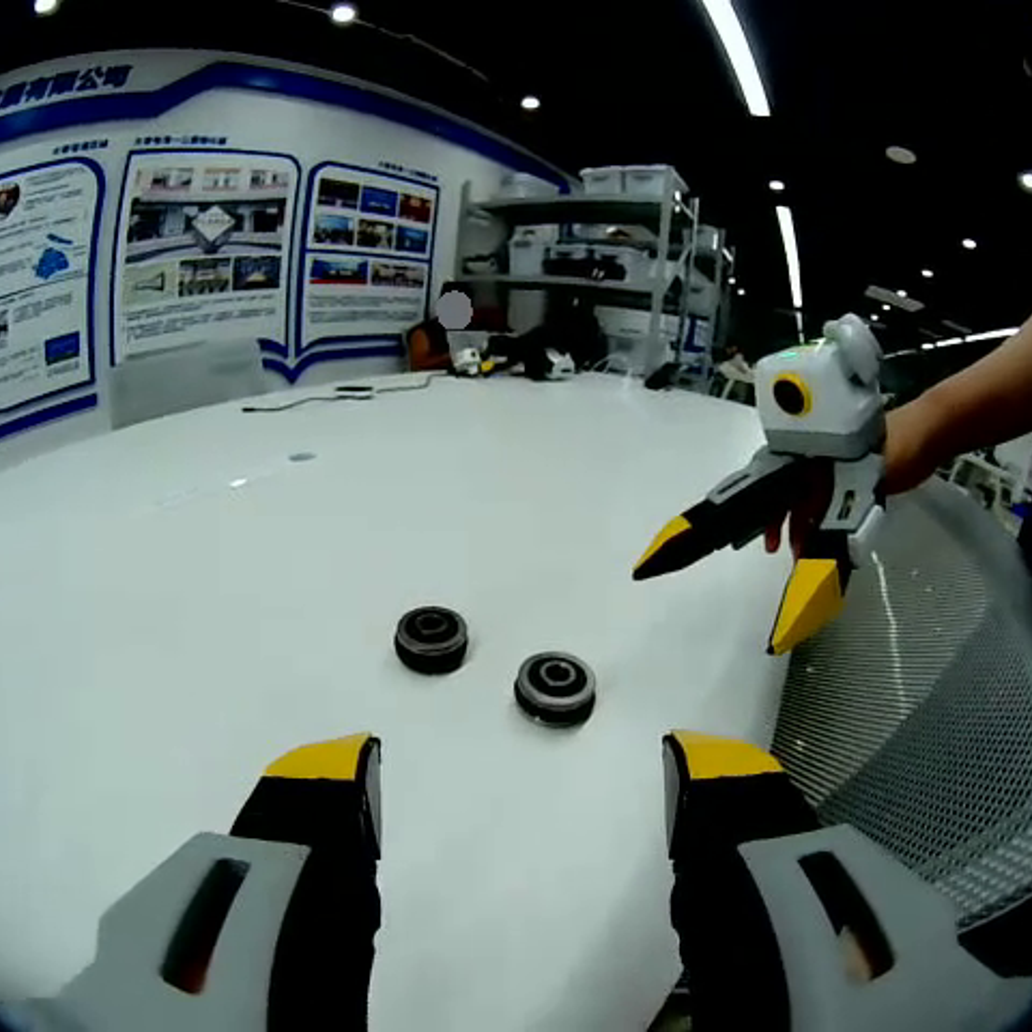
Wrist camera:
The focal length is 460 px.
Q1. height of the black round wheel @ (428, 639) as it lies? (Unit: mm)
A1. 21 millimetres

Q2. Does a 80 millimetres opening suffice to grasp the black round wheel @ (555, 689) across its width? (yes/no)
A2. Yes

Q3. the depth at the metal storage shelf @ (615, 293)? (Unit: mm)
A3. 2533 millimetres

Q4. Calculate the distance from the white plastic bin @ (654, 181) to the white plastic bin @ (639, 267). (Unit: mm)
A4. 551 millimetres

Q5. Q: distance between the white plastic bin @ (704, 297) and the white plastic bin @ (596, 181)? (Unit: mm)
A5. 1375 millimetres

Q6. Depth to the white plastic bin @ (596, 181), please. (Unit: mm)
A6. 2133 millimetres

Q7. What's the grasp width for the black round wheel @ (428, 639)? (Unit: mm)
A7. 42 millimetres

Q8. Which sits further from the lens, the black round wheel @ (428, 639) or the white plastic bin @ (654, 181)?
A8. The white plastic bin

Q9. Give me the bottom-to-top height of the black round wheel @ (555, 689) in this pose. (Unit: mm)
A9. 21 millimetres

